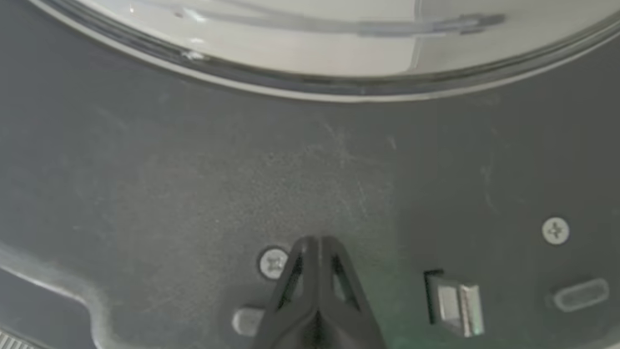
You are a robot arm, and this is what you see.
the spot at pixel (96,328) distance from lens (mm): 116
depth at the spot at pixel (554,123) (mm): 147
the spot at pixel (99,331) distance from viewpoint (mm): 116
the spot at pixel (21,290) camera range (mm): 117
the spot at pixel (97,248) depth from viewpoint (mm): 124
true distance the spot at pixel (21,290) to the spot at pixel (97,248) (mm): 25
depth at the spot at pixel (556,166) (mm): 141
